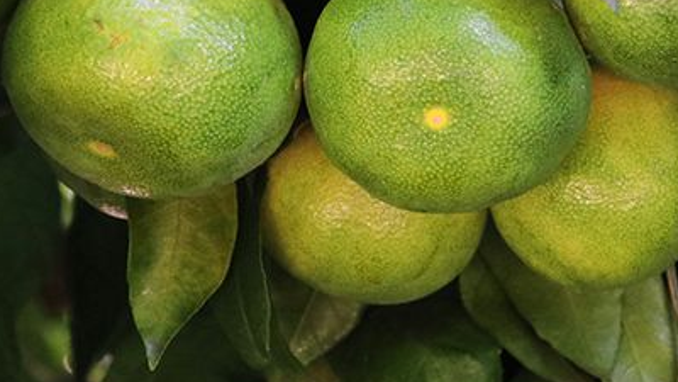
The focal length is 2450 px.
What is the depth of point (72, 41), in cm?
59.1
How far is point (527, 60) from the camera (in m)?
0.59
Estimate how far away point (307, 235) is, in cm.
63.7
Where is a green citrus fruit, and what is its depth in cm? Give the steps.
Position in the image: (151, 65)
Endpoints: (9, 41), (297, 92)
Size in pixels = sqrt((297 - 9)^2 + (92 - 41)^2) = 292 px
Real size: about 7.1 cm
Depth = focal length * real size / size in pixels = 2450 * 7.1 / 292 = 59.6 cm
